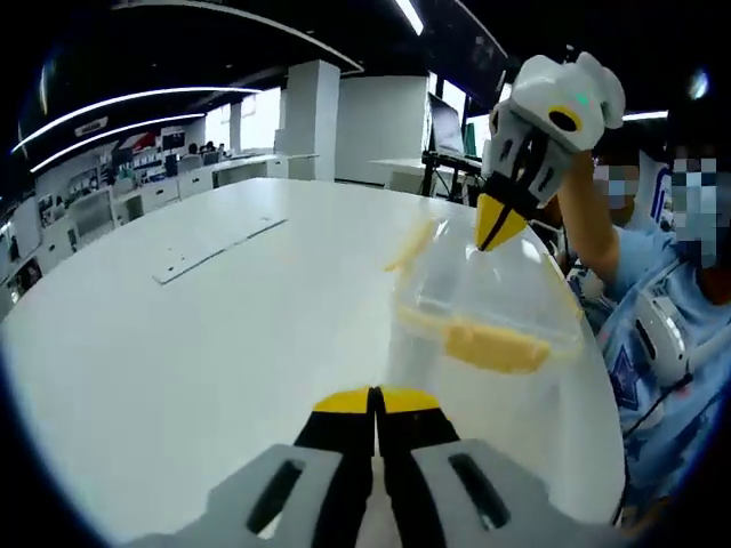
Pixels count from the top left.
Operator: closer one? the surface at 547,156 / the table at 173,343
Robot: the surface at 547,156
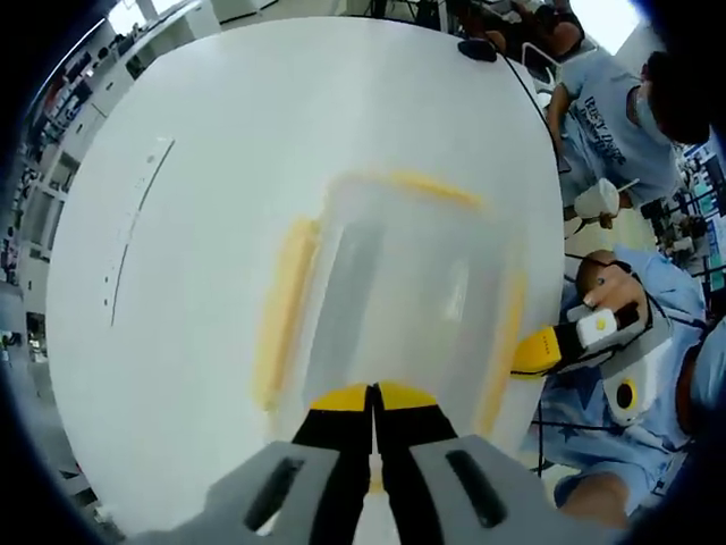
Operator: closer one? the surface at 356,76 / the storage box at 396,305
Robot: the storage box at 396,305
